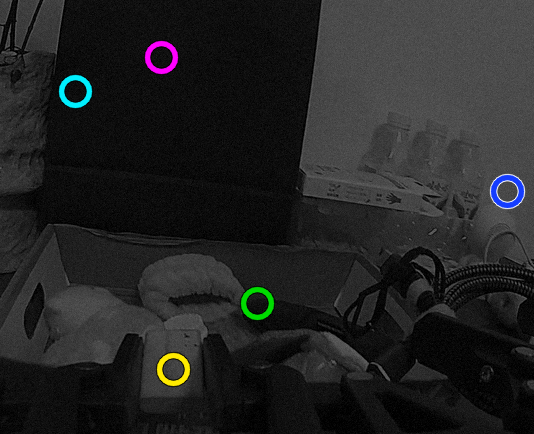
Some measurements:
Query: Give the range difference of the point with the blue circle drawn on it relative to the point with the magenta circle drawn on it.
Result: 26.2cm.
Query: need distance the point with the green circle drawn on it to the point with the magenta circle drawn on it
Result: 24.9cm.
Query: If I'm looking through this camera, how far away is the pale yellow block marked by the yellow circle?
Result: 13.0cm.
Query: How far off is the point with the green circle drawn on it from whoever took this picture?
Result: 42.3cm.
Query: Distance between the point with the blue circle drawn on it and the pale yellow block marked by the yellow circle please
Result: 69.7cm.
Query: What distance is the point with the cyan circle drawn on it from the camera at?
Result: 40.5cm.
